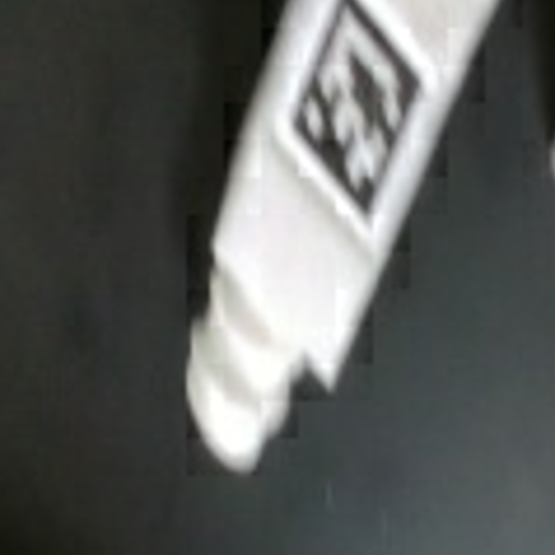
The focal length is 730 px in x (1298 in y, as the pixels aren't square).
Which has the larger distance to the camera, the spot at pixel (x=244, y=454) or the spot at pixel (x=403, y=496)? spot at pixel (x=403, y=496)
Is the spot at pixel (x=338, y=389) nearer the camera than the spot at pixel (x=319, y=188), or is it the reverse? spot at pixel (x=319, y=188)
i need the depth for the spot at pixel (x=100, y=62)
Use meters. 0.179
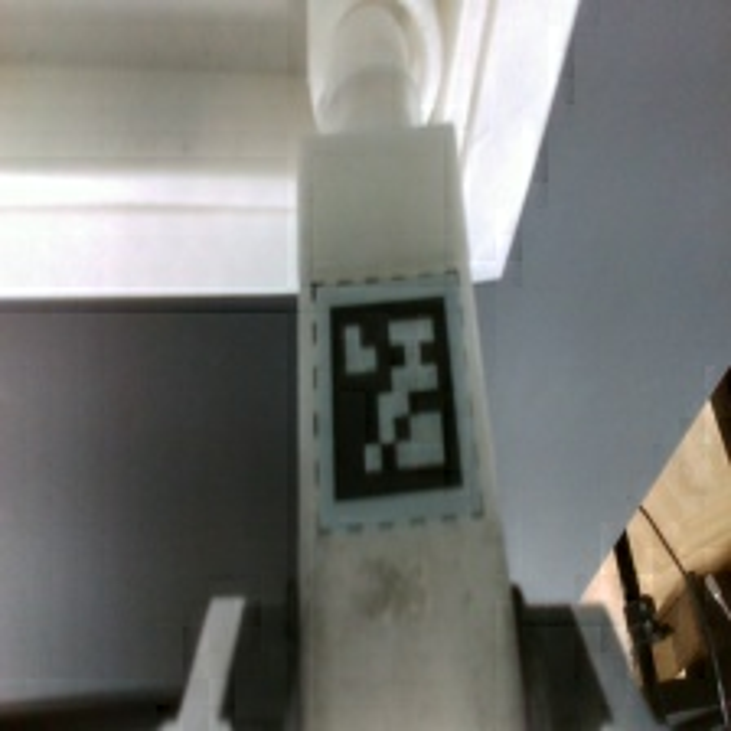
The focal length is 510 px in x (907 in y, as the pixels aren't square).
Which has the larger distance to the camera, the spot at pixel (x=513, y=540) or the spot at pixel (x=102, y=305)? spot at pixel (x=513, y=540)
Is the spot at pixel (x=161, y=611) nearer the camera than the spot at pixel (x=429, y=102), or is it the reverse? spot at pixel (x=429, y=102)
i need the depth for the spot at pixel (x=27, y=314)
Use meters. 0.200
